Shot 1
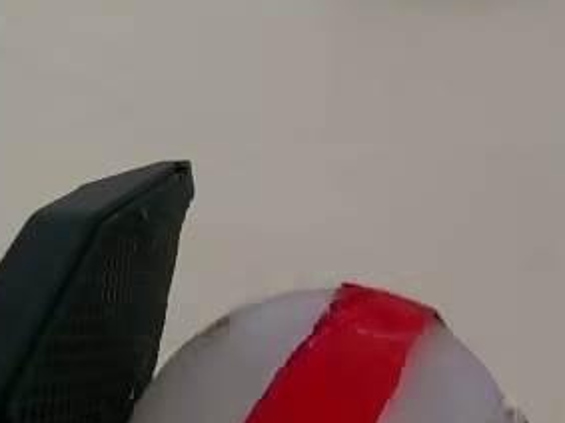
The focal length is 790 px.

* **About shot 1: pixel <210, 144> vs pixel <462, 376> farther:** pixel <210, 144>
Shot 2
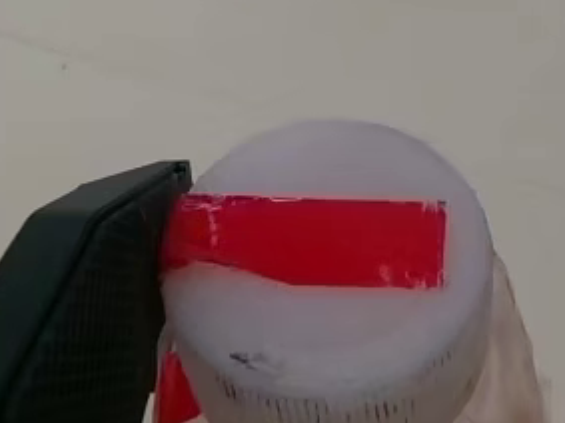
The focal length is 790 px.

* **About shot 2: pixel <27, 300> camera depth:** 0.070 metres
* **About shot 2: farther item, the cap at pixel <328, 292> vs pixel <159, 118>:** pixel <159, 118>
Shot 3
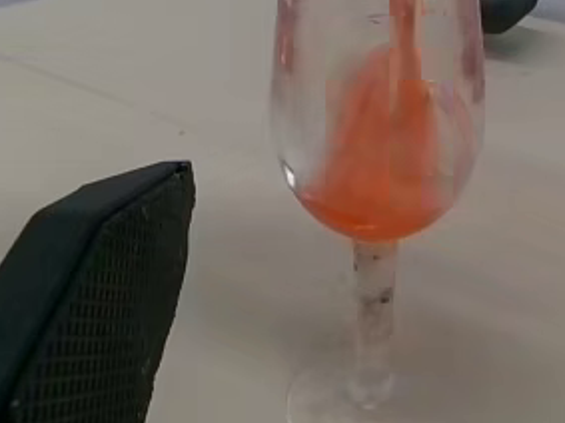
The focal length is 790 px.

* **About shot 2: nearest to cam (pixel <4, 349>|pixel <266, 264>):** pixel <4, 349>
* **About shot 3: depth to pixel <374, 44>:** 0.227 metres
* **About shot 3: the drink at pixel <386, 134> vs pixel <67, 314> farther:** the drink at pixel <386, 134>
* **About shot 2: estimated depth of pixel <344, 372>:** 0.081 metres
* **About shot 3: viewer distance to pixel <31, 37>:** 0.709 metres
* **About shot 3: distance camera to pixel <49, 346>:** 0.069 metres
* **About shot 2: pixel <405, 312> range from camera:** 0.082 metres
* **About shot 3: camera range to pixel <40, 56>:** 0.661 metres
